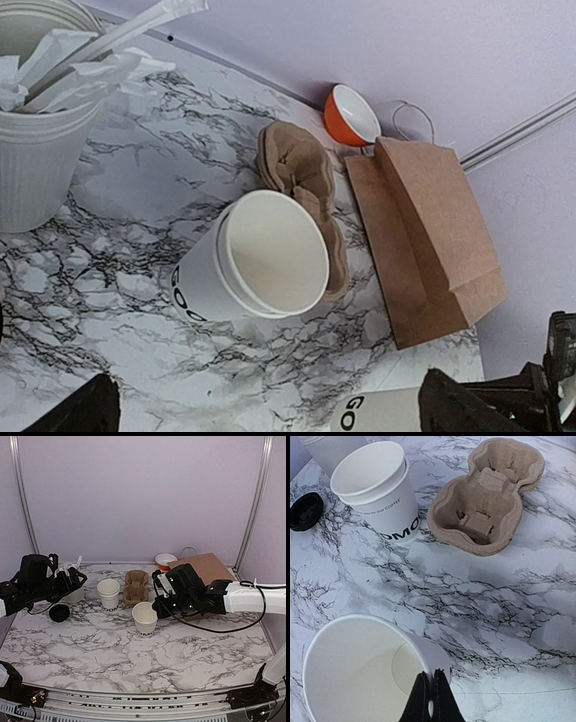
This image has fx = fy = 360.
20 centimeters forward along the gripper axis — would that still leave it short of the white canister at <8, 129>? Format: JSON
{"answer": false}
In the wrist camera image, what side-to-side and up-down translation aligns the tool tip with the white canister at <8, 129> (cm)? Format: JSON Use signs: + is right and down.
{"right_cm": -12.5, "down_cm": -6.4}
